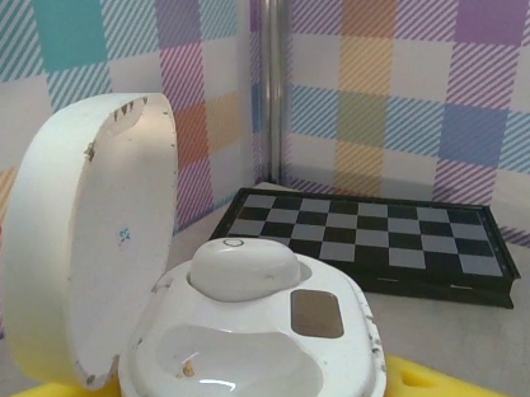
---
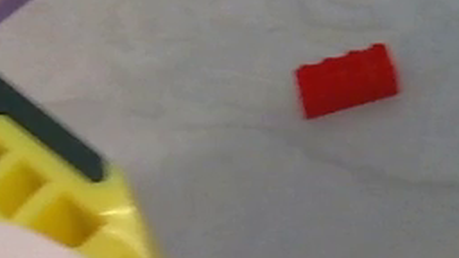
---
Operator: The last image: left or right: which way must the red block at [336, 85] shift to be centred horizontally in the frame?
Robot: Left
